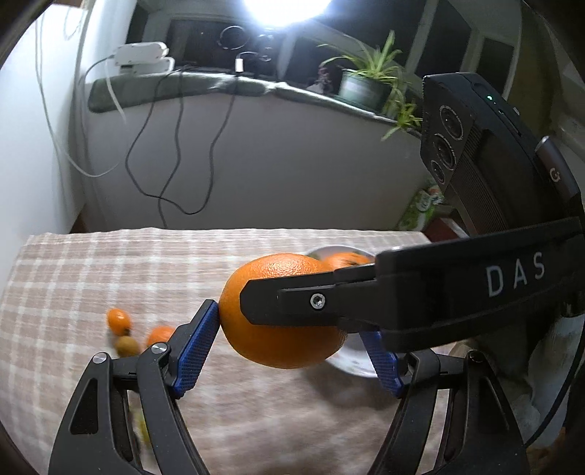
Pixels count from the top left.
Figure out the depth difference between the kumquat at (119,322) and the closer surface at (325,329)
(Unit: inches) Return JSON. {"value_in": 2.3}
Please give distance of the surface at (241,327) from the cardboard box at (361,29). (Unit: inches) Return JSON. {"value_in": null}
Find a mandarin. Give the pixel, then the depth in inches. Return JSON. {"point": [159, 334], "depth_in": 5.9}
Would the surface at (297,196) be more than 11 inches from the camera in this shot? Return JSON. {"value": true}
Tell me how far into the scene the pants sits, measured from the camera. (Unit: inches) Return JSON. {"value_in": null}
The surface at (234,201) vs the surface at (340,334), which is nearer the lens? Return JSON. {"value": "surface at (340,334)"}
how far is it the potted plant at (360,86) to the surface at (418,162)
(Unit: inches) Return JSON. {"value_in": 15.0}
